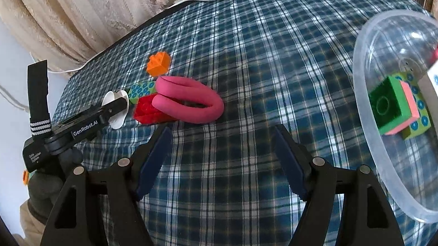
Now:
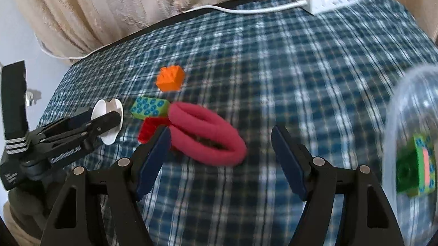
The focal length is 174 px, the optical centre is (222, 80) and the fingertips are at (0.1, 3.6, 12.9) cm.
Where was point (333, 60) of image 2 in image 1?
[301, 22]
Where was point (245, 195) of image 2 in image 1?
[229, 148]
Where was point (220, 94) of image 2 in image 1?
[201, 68]
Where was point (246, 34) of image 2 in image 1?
[222, 16]
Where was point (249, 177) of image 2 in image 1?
[231, 131]
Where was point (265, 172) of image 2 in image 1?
[245, 124]
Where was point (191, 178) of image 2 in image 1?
[182, 141]
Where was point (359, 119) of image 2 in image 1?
[330, 67]
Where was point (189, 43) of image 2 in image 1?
[173, 33]
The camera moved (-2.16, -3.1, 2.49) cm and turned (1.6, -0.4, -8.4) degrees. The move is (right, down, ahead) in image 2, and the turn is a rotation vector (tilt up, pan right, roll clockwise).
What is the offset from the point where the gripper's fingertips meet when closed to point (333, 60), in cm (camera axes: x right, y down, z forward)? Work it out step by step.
Same point in image 1: (301, 22)
Lens distortion: too large to triangulate
Estimated depth ≈ 18.5 cm
Right of the camera ≈ 14.1 cm
Down from the camera ≈ -2.6 cm
Offset = (right, down, depth) - fingertips = (14.1, -2.6, 18.5) - (0.1, 3.6, 12.9) = (14.0, -6.2, 5.6) cm
Between the fingers? no
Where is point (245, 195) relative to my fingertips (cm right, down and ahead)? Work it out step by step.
Same point in image 1: (229, 148)
Lens distortion: too large to triangulate
Estimated depth ≈ 12.2 cm
Right of the camera ≈ 2.0 cm
Down from the camera ≈ 9.7 cm
Offset = (right, down, depth) - fingertips = (2.0, 9.7, 12.2) - (0.1, 3.6, 12.9) = (1.9, 6.1, -0.7) cm
Between the fingers? no
